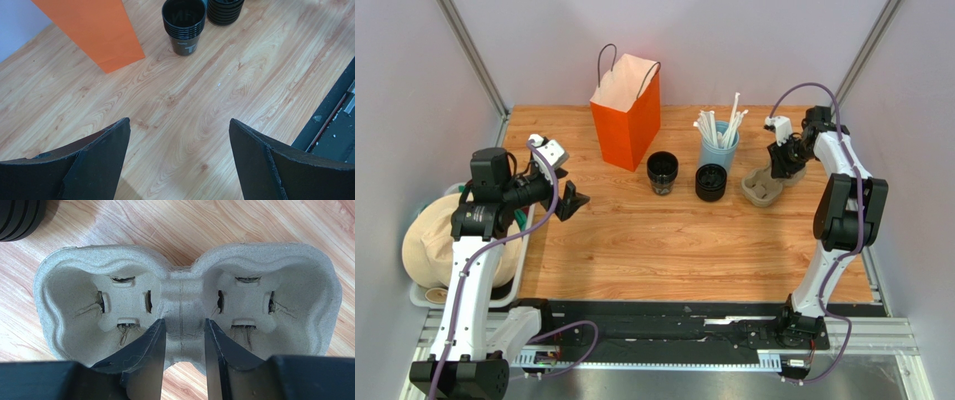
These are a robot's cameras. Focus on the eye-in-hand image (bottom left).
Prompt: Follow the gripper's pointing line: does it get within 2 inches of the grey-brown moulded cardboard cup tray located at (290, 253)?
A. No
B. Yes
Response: A.

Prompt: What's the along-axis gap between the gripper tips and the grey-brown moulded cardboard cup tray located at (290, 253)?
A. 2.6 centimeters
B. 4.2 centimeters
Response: A.

